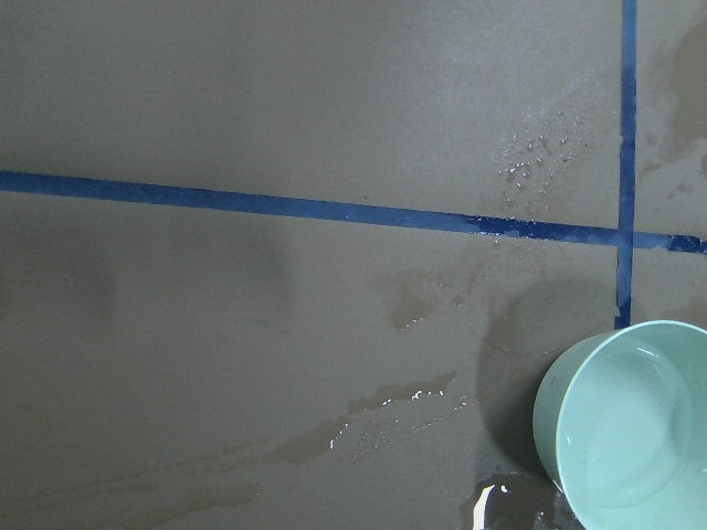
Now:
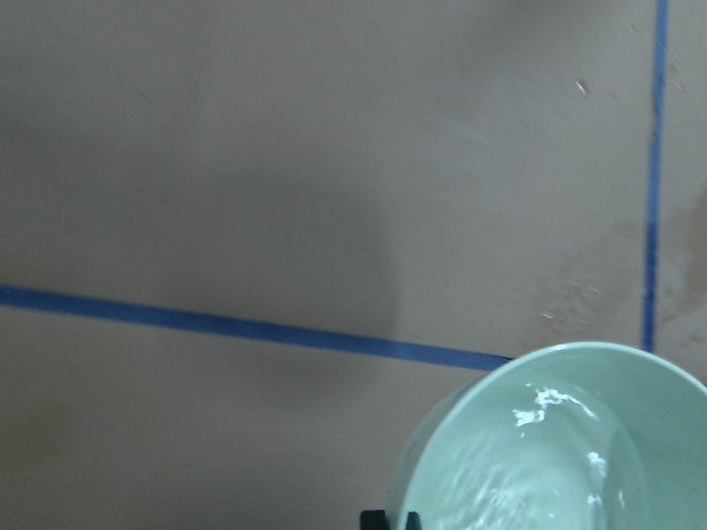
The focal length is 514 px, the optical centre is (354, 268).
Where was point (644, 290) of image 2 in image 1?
[622, 139]
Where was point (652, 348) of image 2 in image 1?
[633, 199]
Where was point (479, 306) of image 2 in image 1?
[435, 160]
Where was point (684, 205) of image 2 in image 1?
[665, 46]
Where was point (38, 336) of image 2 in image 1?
out of view
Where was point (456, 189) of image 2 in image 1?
[403, 38]
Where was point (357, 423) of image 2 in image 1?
[310, 282]
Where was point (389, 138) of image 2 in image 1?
out of view
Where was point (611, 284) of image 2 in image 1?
[583, 133]
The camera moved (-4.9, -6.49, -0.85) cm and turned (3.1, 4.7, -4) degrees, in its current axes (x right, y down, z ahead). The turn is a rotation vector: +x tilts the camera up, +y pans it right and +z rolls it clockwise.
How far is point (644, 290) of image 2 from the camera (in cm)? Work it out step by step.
Match in image 1: (622, 139)
Lens distortion: small
With the camera's turn undone = (622, 139) rotated by (-3.1, -4.7, 4) degrees = (575, 189)
Disparity in y = 189 − 290 = -101 px
Pixels from centre = 189 − 268 = -79 px
Depth = (focal length × move down − pixels from centre × move ahead) ÷ disparity = (514 × (-6.49) − (-79) × (-0.85)) ÷ (-101) = (-3335.86 − 67.15) ÷ (-101) = -3403.01 ÷ (-101) = 33.7 cm
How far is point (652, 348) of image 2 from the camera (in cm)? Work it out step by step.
Match in image 1: (633, 199)
Lens distortion: small
With the camera's turn undone = (633, 199) rotated by (-3.1, -4.7, 4) degrees = (582, 247)
Disparity in y = 247 − 348 = -101 px
Pixels from centre = 247 − 268 = -21 px
Depth = (focal length × move down − pixels from centre × move ahead) ÷ disparity = (514 × (-6.49) − (-21) × (-0.85)) ÷ (-101) = (-3335.86 − 17.85) ÷ (-101) = -3353.71 ÷ (-101) = 33.2 cm
